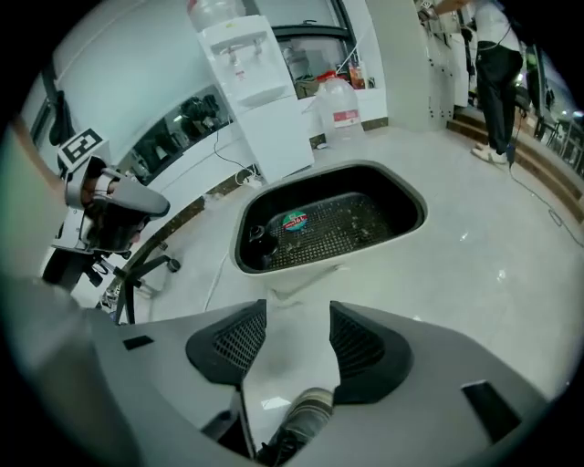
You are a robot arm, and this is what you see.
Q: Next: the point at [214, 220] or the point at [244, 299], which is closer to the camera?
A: point at [244, 299]
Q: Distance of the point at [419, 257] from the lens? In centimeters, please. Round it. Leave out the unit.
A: 28
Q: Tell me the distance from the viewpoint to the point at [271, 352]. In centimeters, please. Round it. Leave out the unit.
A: 25
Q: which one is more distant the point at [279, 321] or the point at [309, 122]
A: point at [309, 122]
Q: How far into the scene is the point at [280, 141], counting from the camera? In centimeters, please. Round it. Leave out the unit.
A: 60
